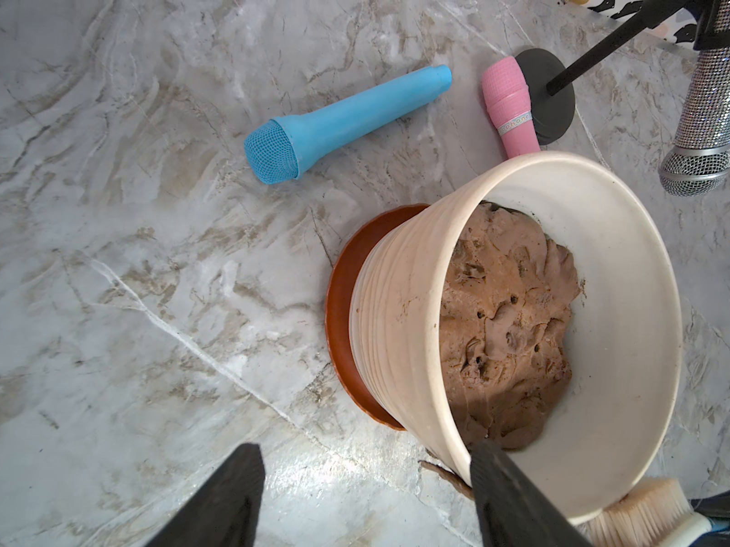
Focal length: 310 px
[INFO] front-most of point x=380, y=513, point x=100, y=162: Point x=100, y=162
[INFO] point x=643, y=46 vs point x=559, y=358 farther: Point x=643, y=46
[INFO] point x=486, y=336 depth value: 8.9 inches
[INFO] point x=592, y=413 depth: 9.2 inches
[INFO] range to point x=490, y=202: 9.5 inches
